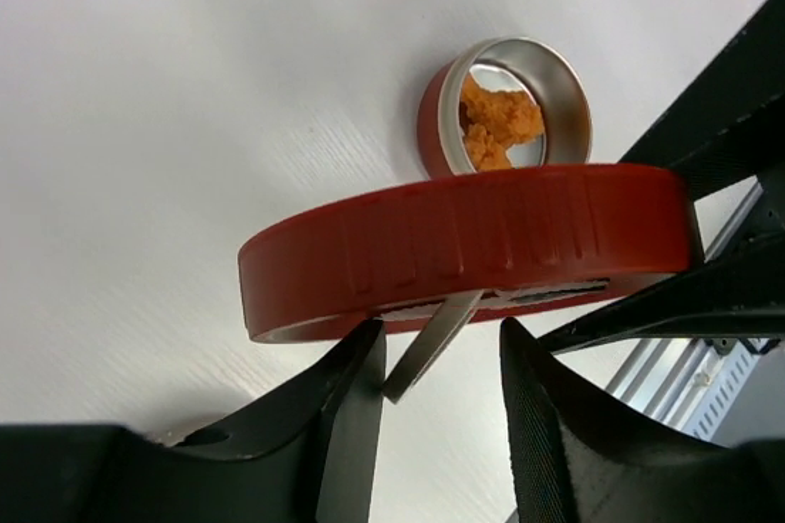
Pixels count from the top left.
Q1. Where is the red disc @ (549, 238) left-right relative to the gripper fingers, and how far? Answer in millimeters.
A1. Right: 19 millimetres.

